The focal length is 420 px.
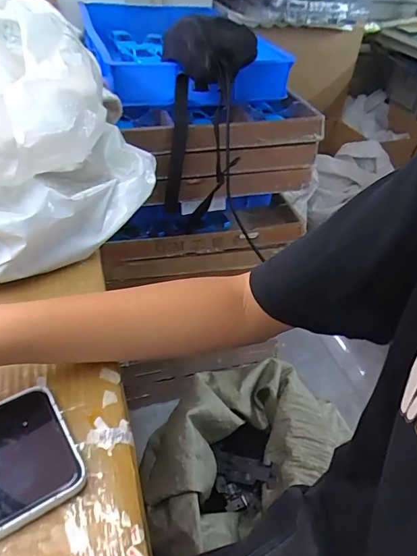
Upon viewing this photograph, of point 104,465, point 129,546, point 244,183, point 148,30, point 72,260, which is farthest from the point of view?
point 148,30

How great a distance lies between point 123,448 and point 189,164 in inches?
23.80

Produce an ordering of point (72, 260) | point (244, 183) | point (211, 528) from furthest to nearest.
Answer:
1. point (244, 183)
2. point (211, 528)
3. point (72, 260)

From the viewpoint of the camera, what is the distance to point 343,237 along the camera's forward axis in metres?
0.283

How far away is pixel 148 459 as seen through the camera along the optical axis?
0.846 meters

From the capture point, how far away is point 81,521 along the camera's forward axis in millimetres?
238

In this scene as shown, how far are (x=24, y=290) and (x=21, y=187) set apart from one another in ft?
0.289

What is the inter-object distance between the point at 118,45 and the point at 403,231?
99.4 cm

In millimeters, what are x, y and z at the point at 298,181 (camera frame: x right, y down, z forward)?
(188, -202, 873)

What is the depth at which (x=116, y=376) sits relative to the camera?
313mm

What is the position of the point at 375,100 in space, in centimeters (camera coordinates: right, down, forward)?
(83.0, -88.1, 207.8)

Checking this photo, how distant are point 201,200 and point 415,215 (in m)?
0.603

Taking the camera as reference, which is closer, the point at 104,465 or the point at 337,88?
the point at 104,465

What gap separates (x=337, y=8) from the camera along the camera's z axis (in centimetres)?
154.2

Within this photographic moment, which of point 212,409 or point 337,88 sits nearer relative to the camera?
point 212,409

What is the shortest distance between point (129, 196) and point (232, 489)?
23.46 inches

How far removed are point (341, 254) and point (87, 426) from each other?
20.6 centimetres

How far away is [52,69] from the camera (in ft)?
1.236

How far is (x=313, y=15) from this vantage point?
4.962ft

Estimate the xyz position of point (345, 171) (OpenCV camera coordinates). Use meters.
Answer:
(0.574, -0.444, 1.747)

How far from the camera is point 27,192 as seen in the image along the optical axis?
0.353 metres

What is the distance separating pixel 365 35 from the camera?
1.836 metres

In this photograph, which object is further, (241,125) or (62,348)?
(241,125)
